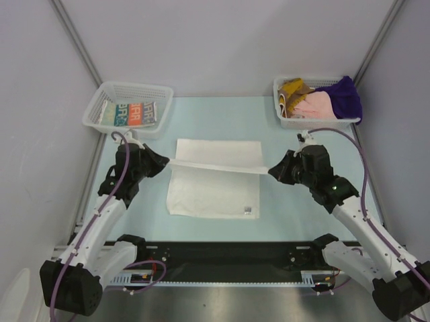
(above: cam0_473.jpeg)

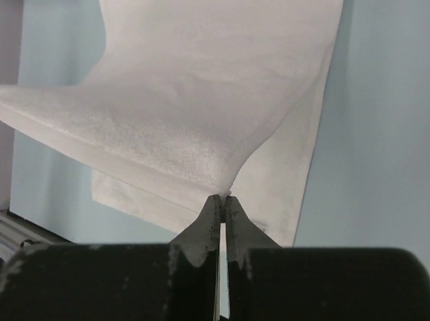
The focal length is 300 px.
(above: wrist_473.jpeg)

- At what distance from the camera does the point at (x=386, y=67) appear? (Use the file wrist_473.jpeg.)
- 10.9 in from the camera.
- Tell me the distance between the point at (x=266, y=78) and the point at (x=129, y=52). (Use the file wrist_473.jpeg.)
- Approximately 9.3 in.
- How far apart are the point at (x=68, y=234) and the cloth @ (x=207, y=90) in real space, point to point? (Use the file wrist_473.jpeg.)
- ~16.8 in
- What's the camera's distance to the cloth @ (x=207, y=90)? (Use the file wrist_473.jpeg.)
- It's roughly 13.6 in from the lens.
